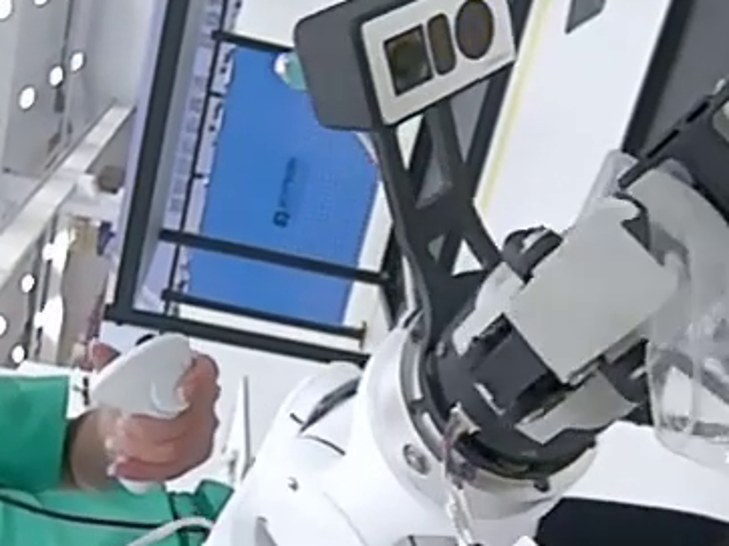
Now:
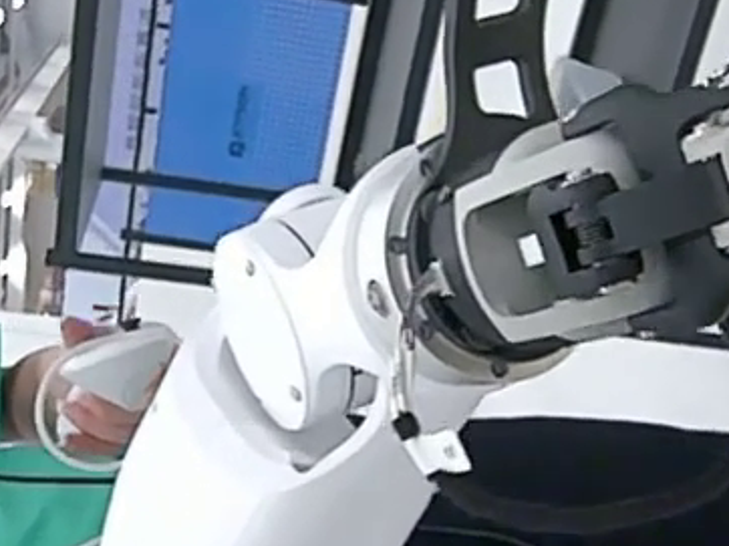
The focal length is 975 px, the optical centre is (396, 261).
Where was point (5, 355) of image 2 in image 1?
[70, 406]
